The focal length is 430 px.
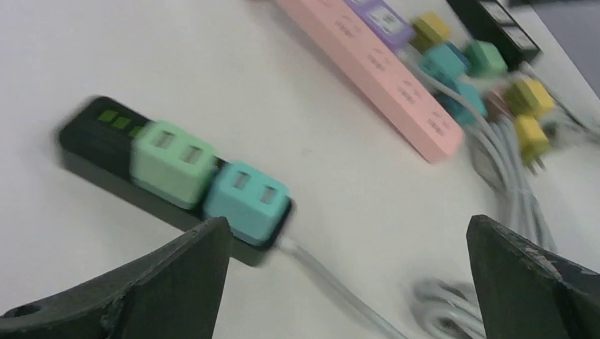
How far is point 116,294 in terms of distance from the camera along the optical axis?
0.088 m

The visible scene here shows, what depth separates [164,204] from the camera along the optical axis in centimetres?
29.1

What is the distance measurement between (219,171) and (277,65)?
0.551 feet

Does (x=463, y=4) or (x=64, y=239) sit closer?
(x=64, y=239)

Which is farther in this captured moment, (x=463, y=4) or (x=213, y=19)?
(x=463, y=4)

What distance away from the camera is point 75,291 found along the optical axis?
0.093 m

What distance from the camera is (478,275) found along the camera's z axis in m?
0.131

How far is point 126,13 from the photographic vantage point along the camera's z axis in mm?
396

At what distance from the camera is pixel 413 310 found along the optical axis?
0.335 meters

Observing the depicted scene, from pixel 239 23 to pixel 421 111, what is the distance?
197 mm

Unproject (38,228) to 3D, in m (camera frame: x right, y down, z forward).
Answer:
(-0.161, 0.037, 0.289)

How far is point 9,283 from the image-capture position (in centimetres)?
27.0

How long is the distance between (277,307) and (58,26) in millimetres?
280

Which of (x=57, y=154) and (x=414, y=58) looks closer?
(x=57, y=154)

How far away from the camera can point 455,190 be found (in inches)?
16.23

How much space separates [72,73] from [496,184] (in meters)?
0.390

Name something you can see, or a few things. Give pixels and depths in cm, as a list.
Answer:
- strip (89, 142): 29.5 cm

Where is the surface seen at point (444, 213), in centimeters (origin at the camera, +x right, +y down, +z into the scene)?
(13.7, 4.2, 39.4)
